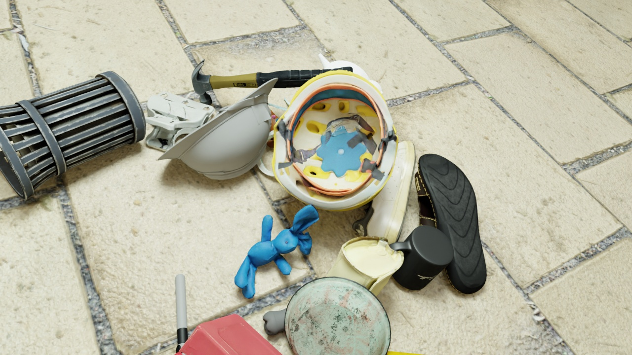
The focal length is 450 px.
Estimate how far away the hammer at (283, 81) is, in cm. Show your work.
Edge pixels: (197, 63), (352, 71)
Actual size across the line of sight ~ 31.5 cm
Size in pixels = sqrt((352 - 197)**2 + (71 - 63)**2) = 155 px
Distance from the camera = focal length * actual size / size in pixels = 450 * 31.5 / 155 = 91.5 cm
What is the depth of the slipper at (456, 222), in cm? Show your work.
Edge pixels: (439, 155), (460, 291)
Actual size across the line of sight ~ 25.7 cm
Size in pixels = sqrt((460 - 439)**2 + (291 - 155)**2) = 138 px
Distance from the camera = focal length * actual size / size in pixels = 450 * 25.7 / 138 = 83.8 cm
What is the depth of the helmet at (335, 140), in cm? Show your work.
Edge pixels: (334, 70), (334, 210)
Actual size across the line of sight ~ 24.9 cm
Size in pixels = 210 - 70 = 140 px
Distance from the camera = focal length * actual size / size in pixels = 450 * 24.9 / 140 = 80.0 cm
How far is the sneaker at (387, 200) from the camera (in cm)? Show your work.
Edge pixels: (412, 143), (360, 236)
Actual size across the line of sight ~ 20.4 cm
Size in pixels = sqrt((412 - 360)**2 + (236 - 143)**2) = 107 px
Distance from the camera = focal length * actual size / size in pixels = 450 * 20.4 / 107 = 85.8 cm
